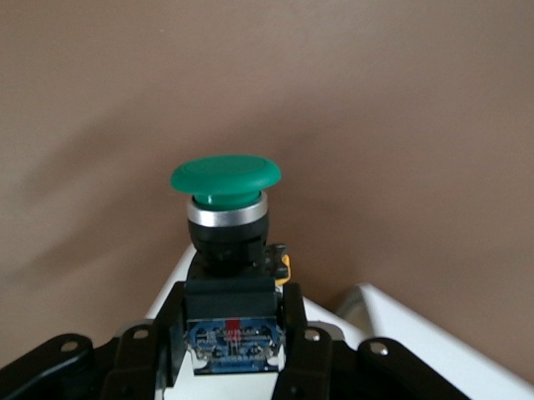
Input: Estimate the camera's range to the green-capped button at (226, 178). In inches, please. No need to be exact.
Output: 5
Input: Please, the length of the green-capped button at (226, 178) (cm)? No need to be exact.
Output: 4
